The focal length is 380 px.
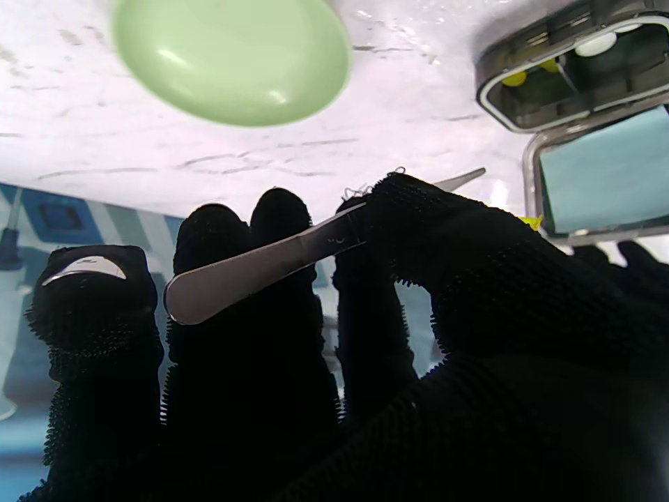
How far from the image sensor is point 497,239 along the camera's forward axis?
0.071 m

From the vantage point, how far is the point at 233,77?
0.624 feet

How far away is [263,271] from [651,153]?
197 mm

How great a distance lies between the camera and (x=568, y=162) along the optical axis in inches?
8.51

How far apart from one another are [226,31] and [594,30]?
0.147 metres

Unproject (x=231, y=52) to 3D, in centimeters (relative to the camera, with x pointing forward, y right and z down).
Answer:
(17.8, -4.9, -9.4)

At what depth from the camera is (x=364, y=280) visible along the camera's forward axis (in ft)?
0.409

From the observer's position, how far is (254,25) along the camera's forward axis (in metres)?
0.163

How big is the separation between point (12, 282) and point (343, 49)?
0.534 metres

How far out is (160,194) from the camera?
1.176 ft

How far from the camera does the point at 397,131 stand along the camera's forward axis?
0.248 m

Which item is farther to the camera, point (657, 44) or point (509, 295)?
point (657, 44)

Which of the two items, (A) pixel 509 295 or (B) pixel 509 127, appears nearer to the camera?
(A) pixel 509 295

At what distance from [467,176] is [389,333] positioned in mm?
224

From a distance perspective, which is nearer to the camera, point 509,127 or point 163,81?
point 163,81

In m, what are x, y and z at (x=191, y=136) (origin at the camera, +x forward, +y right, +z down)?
(0.258, -0.099, -0.079)

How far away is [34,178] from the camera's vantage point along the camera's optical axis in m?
0.330

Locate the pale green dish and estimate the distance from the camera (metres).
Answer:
(231, 60), 0.181 metres
